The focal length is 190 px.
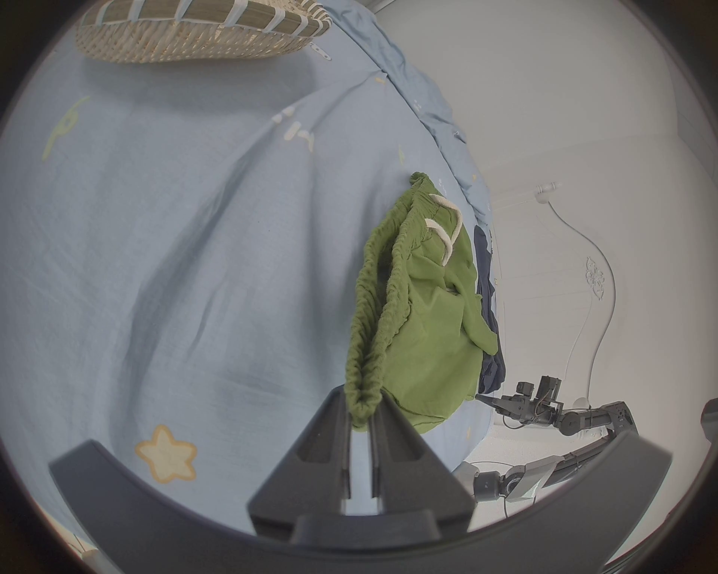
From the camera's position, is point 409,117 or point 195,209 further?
point 409,117

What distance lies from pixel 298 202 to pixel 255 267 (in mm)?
60

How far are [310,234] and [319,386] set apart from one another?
112 millimetres

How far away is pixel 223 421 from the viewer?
81 mm

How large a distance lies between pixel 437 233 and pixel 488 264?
62.1cm

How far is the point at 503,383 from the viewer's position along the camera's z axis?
0.72 meters

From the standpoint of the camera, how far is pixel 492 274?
899mm

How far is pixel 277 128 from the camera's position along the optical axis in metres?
0.12

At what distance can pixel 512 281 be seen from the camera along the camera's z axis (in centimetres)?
88.2

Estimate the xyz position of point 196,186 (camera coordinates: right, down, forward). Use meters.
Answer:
(-0.094, -0.059, 0.084)

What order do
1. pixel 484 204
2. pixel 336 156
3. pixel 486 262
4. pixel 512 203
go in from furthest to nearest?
pixel 512 203, pixel 484 204, pixel 486 262, pixel 336 156

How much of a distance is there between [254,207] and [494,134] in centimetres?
190.3

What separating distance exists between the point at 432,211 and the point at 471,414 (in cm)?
53.9

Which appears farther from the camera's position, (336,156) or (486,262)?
(486,262)

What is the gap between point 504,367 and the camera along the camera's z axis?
533mm

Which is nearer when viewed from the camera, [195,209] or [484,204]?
[195,209]

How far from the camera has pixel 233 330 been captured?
3.80 inches

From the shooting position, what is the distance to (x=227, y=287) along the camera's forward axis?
97 millimetres

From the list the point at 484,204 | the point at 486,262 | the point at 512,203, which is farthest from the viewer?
the point at 512,203

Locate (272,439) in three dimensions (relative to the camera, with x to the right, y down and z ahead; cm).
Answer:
(-5.5, 9.7, 9.8)

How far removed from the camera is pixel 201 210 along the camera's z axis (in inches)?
3.40

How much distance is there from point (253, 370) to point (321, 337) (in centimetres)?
5.3

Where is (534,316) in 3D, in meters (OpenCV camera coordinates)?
(0.849, 0.141, 0.737)
